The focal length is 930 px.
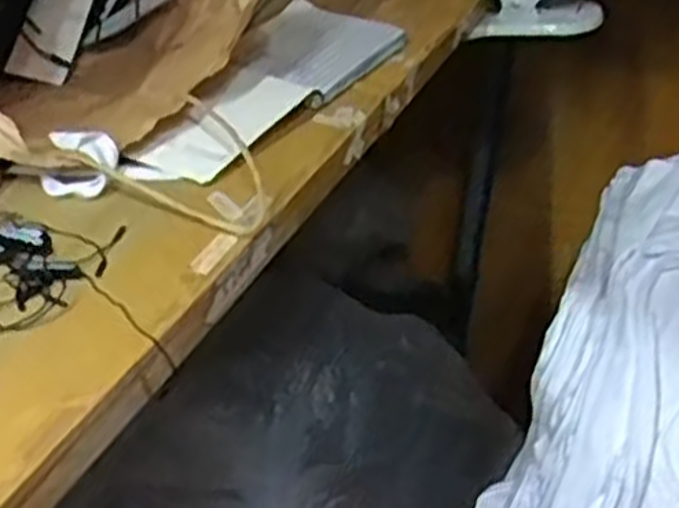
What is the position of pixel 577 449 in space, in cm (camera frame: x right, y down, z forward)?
(16.5, 13.5, 63.7)

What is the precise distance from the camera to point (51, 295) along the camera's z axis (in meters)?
0.45

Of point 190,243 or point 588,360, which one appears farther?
point 588,360

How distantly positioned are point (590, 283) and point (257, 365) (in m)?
0.38

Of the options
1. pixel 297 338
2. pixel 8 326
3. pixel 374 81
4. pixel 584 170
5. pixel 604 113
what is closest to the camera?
pixel 8 326

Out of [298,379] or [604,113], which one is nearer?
[298,379]

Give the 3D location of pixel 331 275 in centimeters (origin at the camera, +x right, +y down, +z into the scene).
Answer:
(-1.1, 3.1, 134.2)

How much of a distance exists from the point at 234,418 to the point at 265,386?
46 mm

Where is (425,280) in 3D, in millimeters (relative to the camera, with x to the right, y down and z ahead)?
(121, 38, 1311)

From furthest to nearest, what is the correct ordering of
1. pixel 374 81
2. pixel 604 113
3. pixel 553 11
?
pixel 604 113, pixel 553 11, pixel 374 81

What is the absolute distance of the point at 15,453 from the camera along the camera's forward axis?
0.37 metres

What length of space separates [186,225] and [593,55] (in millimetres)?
671

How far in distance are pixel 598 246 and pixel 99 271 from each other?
47.6cm

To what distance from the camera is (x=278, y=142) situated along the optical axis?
58.1 centimetres

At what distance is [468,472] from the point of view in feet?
3.45

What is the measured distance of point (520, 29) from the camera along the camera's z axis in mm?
891

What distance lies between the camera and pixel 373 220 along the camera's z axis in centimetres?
129.0

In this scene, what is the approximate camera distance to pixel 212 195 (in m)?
0.54

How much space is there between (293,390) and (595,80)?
51.2 cm

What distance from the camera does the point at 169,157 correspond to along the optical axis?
560 mm

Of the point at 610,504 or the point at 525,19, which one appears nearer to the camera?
the point at 610,504

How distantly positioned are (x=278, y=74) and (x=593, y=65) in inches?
21.30

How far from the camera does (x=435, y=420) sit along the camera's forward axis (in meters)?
1.07
